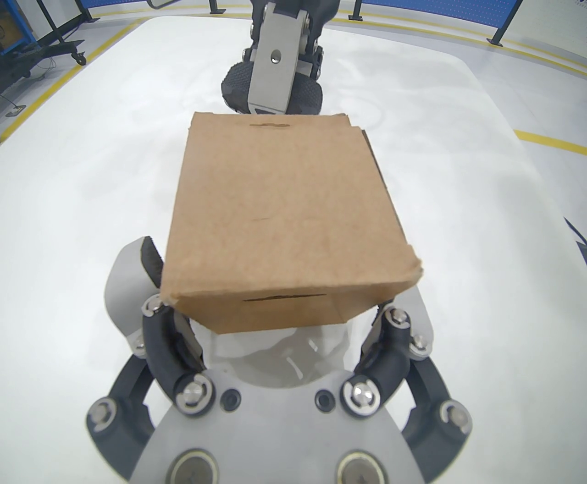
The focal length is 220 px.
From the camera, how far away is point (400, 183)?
201 millimetres

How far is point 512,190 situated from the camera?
0.207 metres

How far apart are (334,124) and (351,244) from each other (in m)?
0.067

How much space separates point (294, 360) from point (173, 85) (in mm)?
328

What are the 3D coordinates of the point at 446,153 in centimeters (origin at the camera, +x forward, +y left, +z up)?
(22.7, -17.9, 9.9)

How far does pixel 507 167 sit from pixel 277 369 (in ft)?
1.028

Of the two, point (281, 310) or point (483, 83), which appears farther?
point (483, 83)

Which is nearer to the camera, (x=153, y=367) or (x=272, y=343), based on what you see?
(x=153, y=367)

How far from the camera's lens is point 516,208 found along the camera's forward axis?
19.6 cm

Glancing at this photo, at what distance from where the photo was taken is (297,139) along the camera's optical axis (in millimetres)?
99

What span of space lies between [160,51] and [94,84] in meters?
0.112

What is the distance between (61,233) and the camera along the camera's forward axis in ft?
0.516

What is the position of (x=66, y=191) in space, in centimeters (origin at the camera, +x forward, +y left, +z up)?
(17.7, 18.3, 4.7)

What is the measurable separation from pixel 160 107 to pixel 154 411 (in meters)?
0.284

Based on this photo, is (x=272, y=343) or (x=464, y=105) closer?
(x=272, y=343)

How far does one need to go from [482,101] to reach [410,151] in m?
0.208

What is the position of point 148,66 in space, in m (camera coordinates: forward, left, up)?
(0.283, 0.181, 0.246)

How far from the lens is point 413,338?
79 mm

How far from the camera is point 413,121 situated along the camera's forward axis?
251 mm

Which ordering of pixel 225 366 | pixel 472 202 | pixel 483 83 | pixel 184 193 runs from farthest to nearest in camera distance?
1. pixel 483 83
2. pixel 472 202
3. pixel 225 366
4. pixel 184 193

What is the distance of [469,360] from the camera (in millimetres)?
129

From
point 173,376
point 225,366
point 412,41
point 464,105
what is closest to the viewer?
point 173,376

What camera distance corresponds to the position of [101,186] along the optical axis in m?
0.181
